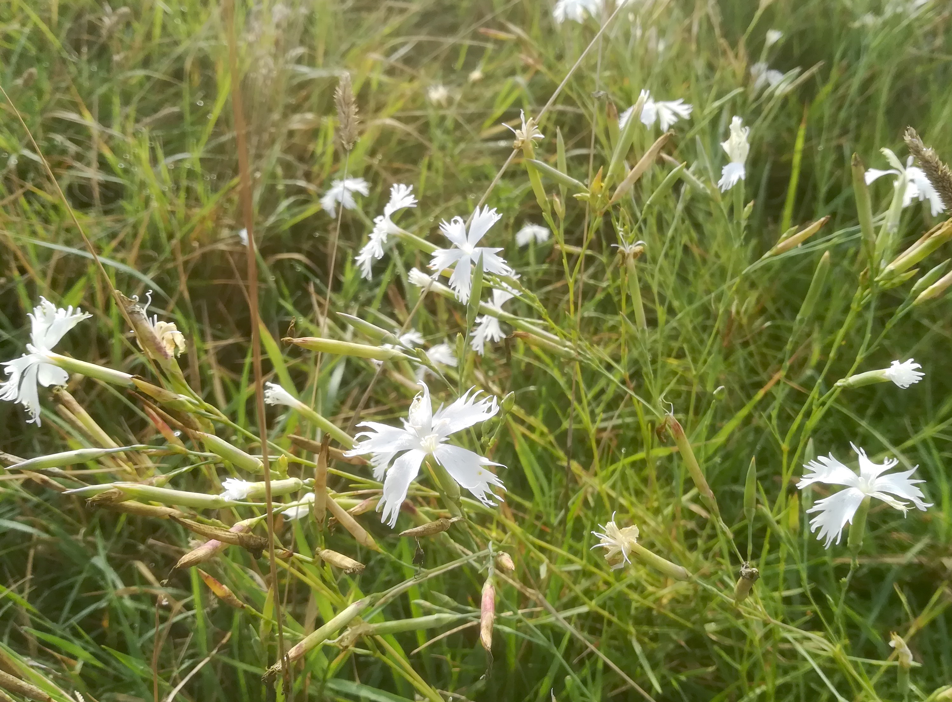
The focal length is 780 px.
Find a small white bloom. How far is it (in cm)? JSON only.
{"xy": [425, 445], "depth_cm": 15.6}
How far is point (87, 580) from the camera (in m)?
0.242
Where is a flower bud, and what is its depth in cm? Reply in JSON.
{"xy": [346, 348], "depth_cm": 17.9}
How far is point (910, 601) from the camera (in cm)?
22.5
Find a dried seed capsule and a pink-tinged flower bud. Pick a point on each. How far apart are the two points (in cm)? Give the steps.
Dried seed capsule: at (430, 528), depth: about 16.0 cm
Pink-tinged flower bud: at (487, 613), depth: about 16.0 cm
Difference in the image plane: about 2.1 cm
Depth difference = 16.0 - 16.0 = 0.0 cm
Straight-line distance = sqrt(difference in the image plane^2 + depth difference^2) = sqrt(2.1^2 + 0.0^2) = 2.1 cm
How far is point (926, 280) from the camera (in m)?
0.173
